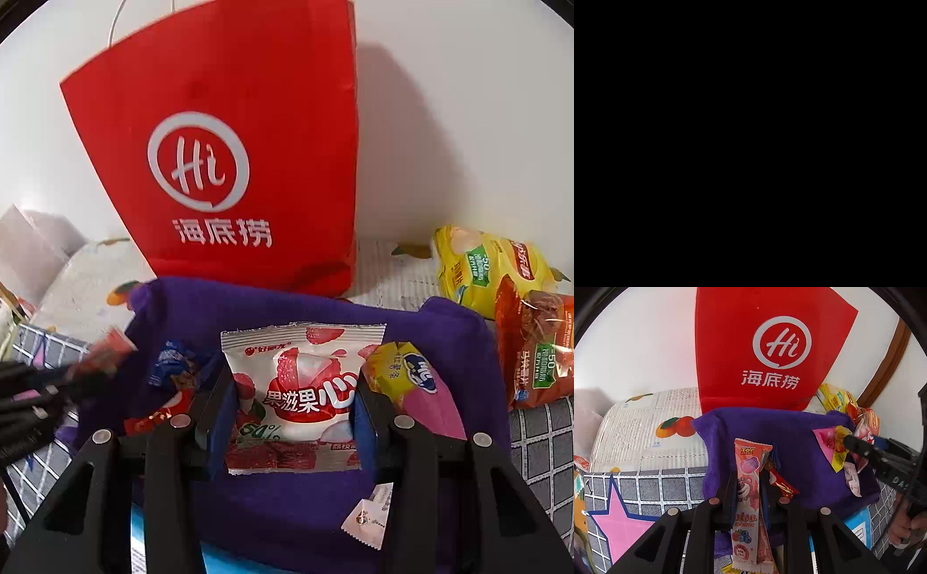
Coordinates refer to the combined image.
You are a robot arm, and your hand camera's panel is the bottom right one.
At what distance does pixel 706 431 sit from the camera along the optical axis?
0.193m

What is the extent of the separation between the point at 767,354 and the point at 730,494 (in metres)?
0.171

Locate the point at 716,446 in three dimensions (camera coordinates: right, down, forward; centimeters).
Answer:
(-4.3, 0.9, 17.7)

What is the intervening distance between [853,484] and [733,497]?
0.802 feet

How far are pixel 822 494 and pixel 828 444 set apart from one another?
9.9 cm

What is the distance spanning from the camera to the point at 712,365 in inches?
6.17

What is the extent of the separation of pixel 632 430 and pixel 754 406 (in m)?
0.250

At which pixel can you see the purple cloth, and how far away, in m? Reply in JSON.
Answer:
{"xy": [794, 441], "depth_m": 0.240}

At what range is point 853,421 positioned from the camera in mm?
267

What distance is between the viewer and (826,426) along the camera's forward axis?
263 mm

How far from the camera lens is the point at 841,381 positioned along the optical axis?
37.4cm

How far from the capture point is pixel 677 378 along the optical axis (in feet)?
0.849

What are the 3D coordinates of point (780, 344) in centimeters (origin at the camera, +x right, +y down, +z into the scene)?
(4.2, -12.5, 14.0)

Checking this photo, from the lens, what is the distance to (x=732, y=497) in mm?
79

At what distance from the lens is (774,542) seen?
12.4 centimetres

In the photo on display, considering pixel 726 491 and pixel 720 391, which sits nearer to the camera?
pixel 726 491

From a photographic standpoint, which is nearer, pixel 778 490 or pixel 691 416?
pixel 778 490

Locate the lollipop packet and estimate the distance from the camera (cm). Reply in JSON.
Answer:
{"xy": [747, 498], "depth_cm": 9.3}

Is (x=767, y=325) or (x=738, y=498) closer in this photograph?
(x=738, y=498)
